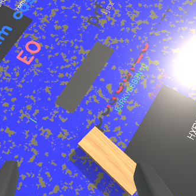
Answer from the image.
1. Taking 50 cm as the threshold, is the block @ x=110, y=159 beyond it from the camera? Write 1 for yes and 0 for no.
0
2. Can you tell if point x=17, y=132 is more than 50 cm away from the camera? Write 1 for yes and 0 for no.
0
3. What's the range from the camera to point x=34, y=113? I need it in centimeters. Number only.
22.8
4. Roughly how far is point x=34, y=113 from point x=17, y=132 in the actual scene? I need it in centimeters. Number only.
2.7
5. How far is point x=79, y=89 from me, looking through this camera? I need it in centimeters. Number only.
23.9
